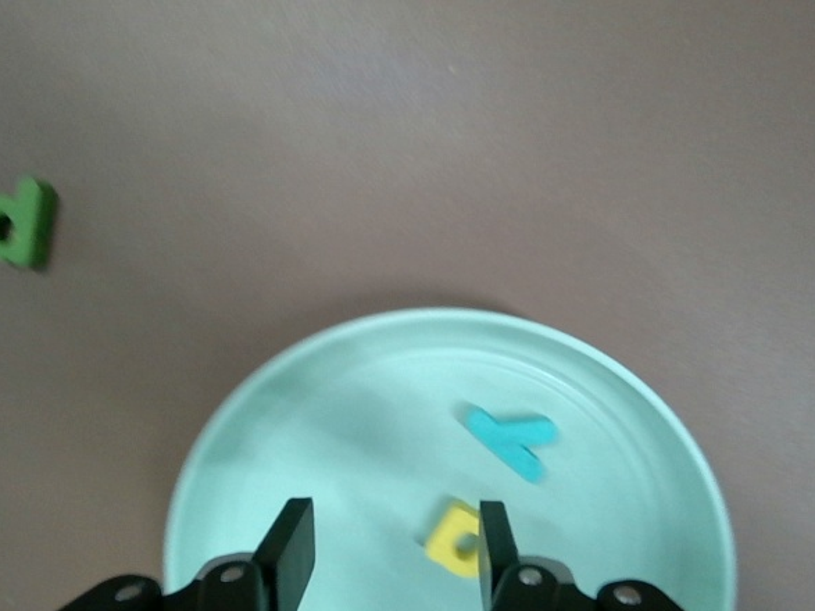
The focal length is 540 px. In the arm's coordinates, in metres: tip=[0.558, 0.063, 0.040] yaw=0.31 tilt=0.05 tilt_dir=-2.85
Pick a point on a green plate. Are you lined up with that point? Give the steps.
Green plate: at (349, 422)
Where the gripper would land: (409, 480)
Gap right in the picture ≈ -0.022 m
Gap up in the picture ≈ 0.024 m
Picture right, in the arm's axes = (cos(yaw), sin(yaw)) = (cos(0.31), sin(0.31)) = (0.952, 0.305)
Picture up, in the arm's axes = (-sin(yaw), cos(yaw)) = (-0.305, 0.952)
Move = gap right · picture right + gap up · picture up = -0.022 · (0.952, 0.305) + 0.024 · (-0.305, 0.952) = (-0.028, 0.016) m
Goal = tip + move = (0.558, 0.063) + (-0.028, 0.016) = (0.530, 0.079) m
Length of the move = √((-0.028)² + 0.016²) = 0.032 m
Lined up (within 0.02 m)? 0.032 ≥ 0.02, so no
